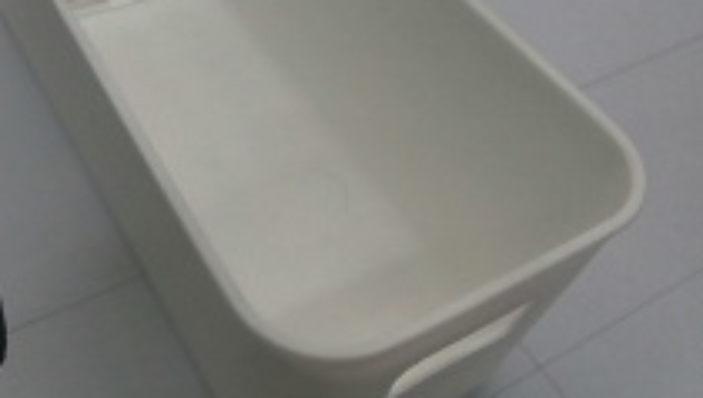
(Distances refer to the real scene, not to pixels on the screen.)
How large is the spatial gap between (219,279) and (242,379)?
0.038 m

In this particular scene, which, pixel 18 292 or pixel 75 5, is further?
pixel 75 5

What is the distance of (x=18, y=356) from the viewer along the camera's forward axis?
214mm

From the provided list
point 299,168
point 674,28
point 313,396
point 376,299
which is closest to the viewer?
point 313,396

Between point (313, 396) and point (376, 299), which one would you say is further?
point (376, 299)

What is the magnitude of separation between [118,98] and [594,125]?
0.347 feet

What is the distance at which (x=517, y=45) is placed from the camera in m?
0.184

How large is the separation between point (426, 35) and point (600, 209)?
7.4 cm

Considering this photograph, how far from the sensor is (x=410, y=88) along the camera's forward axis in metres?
0.230

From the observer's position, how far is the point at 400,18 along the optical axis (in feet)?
0.726

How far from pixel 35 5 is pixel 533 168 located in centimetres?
14.4

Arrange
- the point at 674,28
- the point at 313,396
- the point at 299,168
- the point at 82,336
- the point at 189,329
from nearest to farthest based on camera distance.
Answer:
the point at 313,396, the point at 189,329, the point at 82,336, the point at 299,168, the point at 674,28

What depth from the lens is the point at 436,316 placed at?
131mm

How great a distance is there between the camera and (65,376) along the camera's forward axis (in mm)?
212

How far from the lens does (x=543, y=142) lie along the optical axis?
0.186 metres

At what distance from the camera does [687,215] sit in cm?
28.4

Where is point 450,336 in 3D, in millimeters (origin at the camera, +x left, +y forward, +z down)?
(-19, 142, 27)

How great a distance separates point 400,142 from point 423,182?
1.6 centimetres

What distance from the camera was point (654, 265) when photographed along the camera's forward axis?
267 millimetres

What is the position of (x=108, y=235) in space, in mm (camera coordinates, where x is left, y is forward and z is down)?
(84, 246, 13)

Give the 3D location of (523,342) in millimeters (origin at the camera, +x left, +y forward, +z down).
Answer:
(-57, 240, 48)

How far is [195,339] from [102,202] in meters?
0.083

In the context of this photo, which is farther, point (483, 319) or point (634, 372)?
point (634, 372)
